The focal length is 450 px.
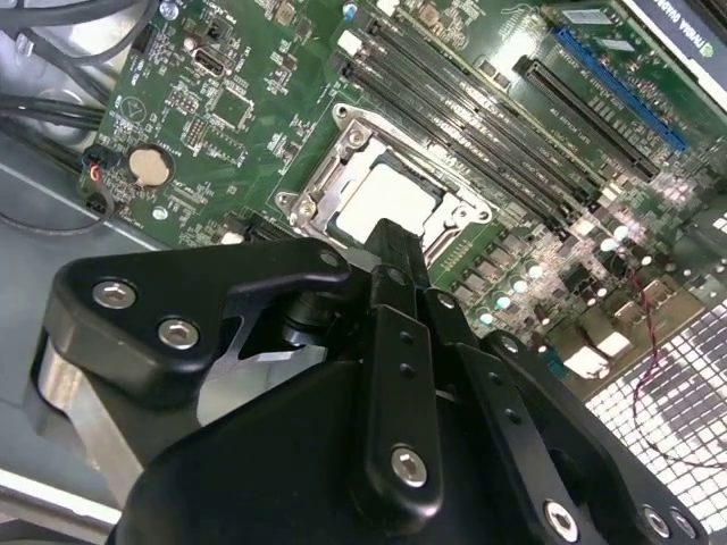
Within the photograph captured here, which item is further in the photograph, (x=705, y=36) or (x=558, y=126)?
(x=558, y=126)

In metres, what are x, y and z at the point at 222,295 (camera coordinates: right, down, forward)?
(-0.026, 0.005, 0.083)

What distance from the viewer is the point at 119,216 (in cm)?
25.4

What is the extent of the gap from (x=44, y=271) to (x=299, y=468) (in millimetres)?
196

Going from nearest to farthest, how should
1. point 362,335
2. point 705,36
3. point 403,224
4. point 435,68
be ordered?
point 362,335 < point 705,36 < point 435,68 < point 403,224

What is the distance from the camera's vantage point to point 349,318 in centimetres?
11.4

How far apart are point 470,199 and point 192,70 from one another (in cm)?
15.6

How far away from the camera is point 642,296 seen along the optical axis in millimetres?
260

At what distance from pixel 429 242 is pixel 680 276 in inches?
5.79

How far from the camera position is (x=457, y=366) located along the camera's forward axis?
9.8 centimetres

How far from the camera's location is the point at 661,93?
6.91 inches

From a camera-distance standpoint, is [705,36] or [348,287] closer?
[348,287]

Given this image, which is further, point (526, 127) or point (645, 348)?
point (645, 348)

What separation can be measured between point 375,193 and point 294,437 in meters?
0.184

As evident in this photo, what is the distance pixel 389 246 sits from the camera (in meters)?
0.143

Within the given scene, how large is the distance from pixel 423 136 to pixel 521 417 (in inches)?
6.84

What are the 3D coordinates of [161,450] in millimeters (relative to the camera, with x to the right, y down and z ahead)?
(-29, 26, 64)

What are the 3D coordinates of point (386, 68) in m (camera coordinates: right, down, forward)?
(0.012, -0.095, 0.212)

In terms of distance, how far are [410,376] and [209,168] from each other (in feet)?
0.641

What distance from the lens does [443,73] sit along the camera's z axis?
213mm

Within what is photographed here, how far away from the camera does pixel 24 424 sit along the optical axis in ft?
0.476

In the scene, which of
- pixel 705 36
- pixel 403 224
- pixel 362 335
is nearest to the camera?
pixel 362 335

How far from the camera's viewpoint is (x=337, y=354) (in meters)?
0.111
